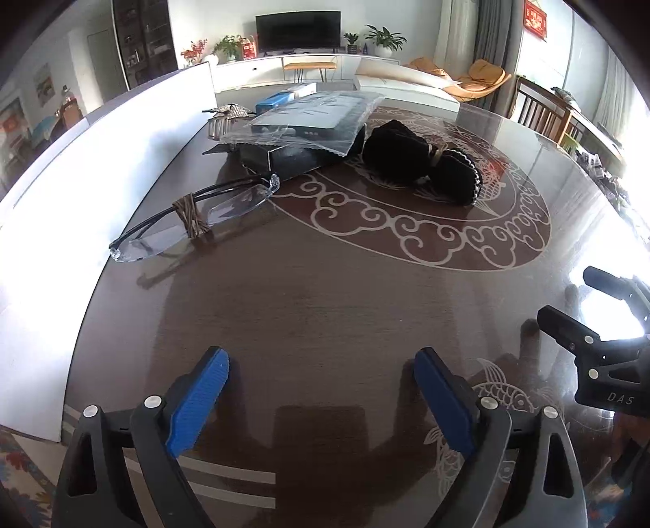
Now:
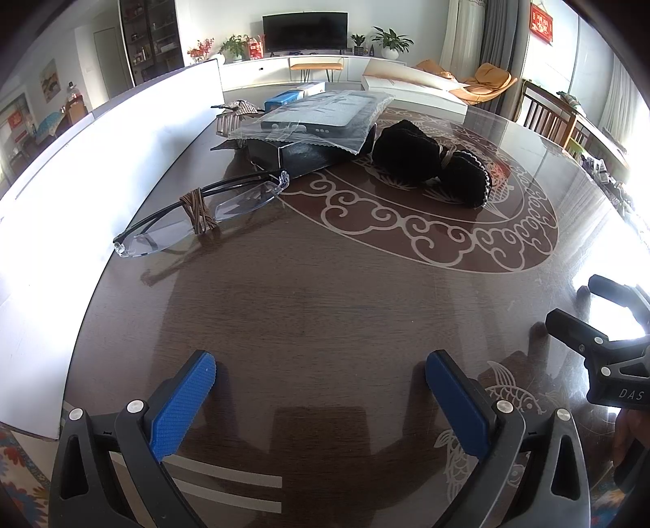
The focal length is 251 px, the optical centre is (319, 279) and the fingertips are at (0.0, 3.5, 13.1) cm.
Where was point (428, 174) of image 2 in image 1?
[418, 173]
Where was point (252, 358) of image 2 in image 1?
[244, 359]
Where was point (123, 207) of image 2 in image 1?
[117, 213]
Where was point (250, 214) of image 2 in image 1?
[241, 218]
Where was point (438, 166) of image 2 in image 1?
[428, 165]
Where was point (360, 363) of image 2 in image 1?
[347, 361]
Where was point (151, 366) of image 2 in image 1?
[148, 368]
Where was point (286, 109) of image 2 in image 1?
[276, 112]
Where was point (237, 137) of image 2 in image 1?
[227, 141]
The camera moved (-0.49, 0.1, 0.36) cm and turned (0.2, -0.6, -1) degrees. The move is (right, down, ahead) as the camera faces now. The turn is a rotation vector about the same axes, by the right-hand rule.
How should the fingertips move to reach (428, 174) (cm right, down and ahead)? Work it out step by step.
In image 1: (418, 173)
Lens distortion: too large to triangulate
Depth by eye: about 18.4 cm
Right of the camera: about 9.2 cm
Down from the camera: about -8.9 cm
From the fingertips = (right, down, depth) - fingertips = (9.2, -8.9, 18.4) - (0.0, 3.5, 13.1) = (9.2, -12.4, 5.3) cm
Between the fingers? no
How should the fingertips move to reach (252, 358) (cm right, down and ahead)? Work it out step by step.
In image 1: (244, 359)
Lens distortion: small
Corrected for the turn = (244, 359) rotated by (-0.2, 0.6, 1) degrees = (245, 358)
Parallax in x = 245 - 252 = -7 px, too small to triangulate
Depth by eye: about 11.8 cm
Right of the camera: about -3.3 cm
Down from the camera: about 4.0 cm
From the fingertips = (right, down, depth) - fingertips = (-3.3, 4.0, 11.8) - (0.0, 3.5, 13.1) = (-3.3, 0.5, -1.3) cm
Between the fingers? maybe
